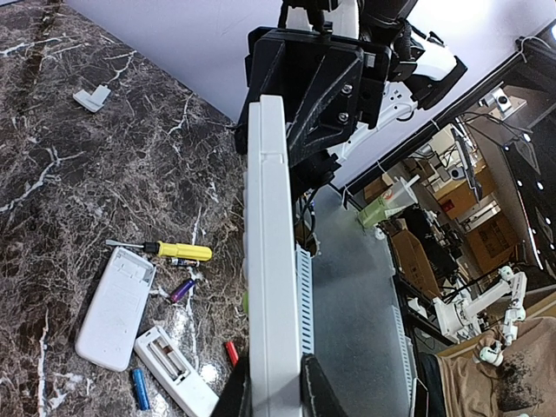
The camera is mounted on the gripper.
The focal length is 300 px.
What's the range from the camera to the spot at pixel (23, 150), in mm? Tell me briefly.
Relative to the camera, the spot at pixel (23, 150) sits at a depth of 274mm.
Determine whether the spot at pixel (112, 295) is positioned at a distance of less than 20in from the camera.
yes
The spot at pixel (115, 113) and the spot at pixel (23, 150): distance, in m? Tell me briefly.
From the spot at pixel (115, 113) to the spot at pixel (23, 150) it is 0.181m.
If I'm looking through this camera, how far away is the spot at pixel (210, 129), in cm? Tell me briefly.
The camera sees the spot at pixel (210, 129) at a depth of 59.6cm.
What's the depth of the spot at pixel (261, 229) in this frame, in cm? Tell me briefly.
The spot at pixel (261, 229) lies at roughly 9.6cm from the camera.
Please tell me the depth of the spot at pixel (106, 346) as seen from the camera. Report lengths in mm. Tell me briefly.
The spot at pixel (106, 346) lies at roughly 229mm from the camera.
